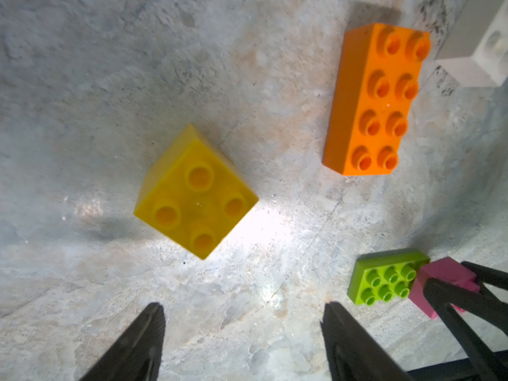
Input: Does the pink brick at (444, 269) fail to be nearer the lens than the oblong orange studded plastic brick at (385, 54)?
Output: yes
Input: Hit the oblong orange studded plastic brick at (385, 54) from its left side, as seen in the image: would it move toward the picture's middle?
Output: no
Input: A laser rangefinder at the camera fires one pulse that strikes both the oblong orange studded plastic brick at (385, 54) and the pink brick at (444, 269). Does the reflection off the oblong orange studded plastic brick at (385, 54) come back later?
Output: no
